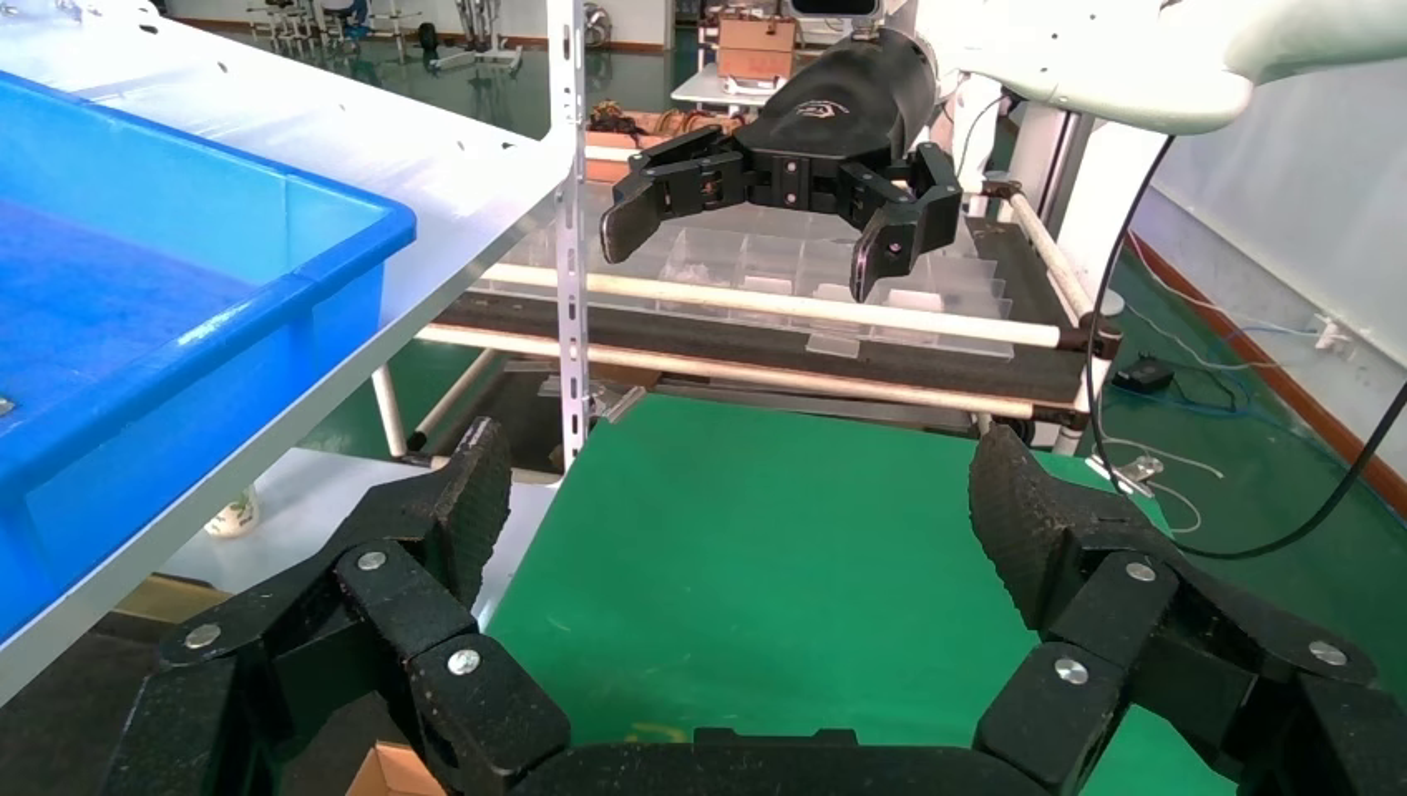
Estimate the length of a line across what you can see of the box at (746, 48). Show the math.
Real size: about 43.3 cm
Opposite edges: (718, 48), (793, 50)
Size in pixels = sqrt((793 - 718)^2 + (50 - 48)^2) = 75 px
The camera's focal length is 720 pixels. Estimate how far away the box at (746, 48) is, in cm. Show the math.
Distance from the camera = focal length * real size / size in pixels = 720 * 43.3 / 75 = 415.7 cm
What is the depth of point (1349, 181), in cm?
251.6
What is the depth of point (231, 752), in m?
0.08
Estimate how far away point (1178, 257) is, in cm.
342.7
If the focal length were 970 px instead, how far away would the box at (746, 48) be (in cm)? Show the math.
Distance from the camera = focal length * real size / size in pixels = 970 * 43.3 / 75 = 560.0 cm
